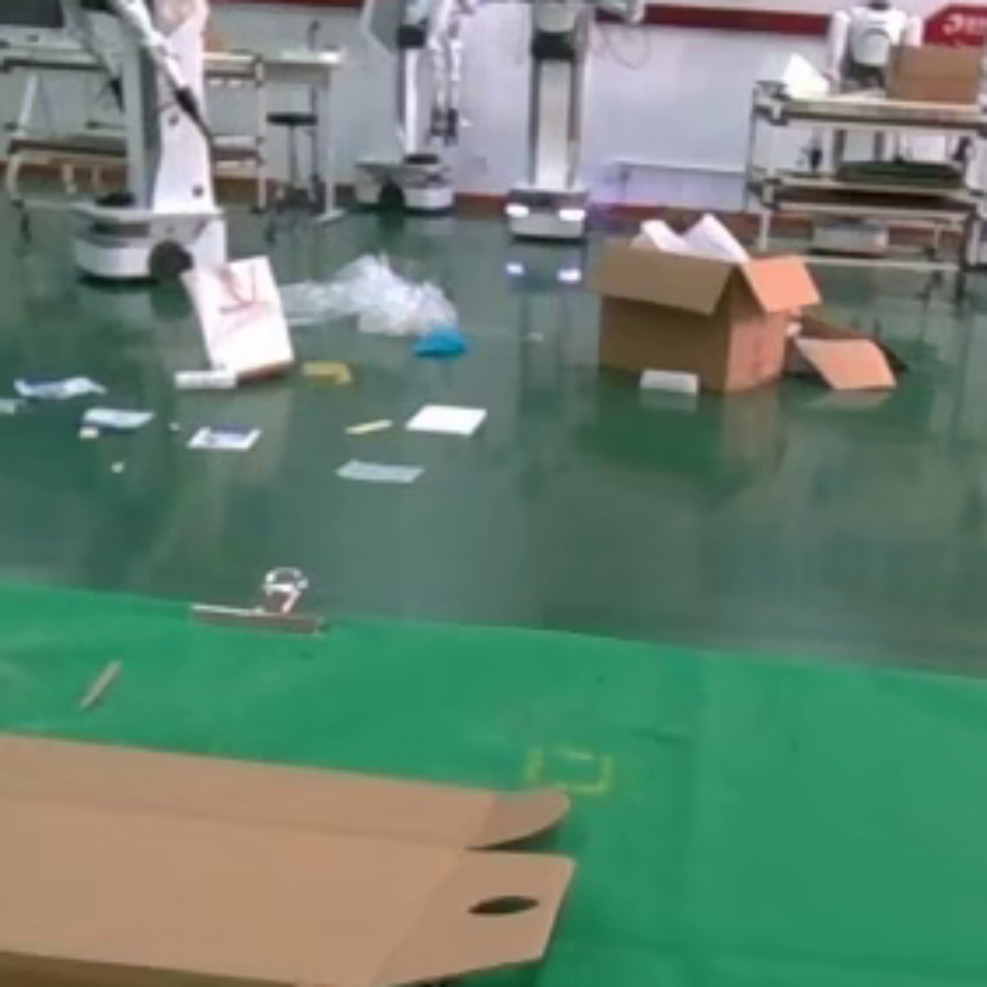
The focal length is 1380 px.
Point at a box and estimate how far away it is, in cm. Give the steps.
Location: (694, 316)
Opposite edges: (604, 313), (789, 326)
Span in pixels = sqrt((789 - 604)**2 + (326 - 313)**2) = 185 px
Actual span ~ 55.7 cm
Depth = focal length * actual span / span in pixels = 1380 * 55.7 / 185 = 415.5 cm
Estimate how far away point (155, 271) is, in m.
4.730
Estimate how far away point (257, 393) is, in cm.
377.4
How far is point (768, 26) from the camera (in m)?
5.450
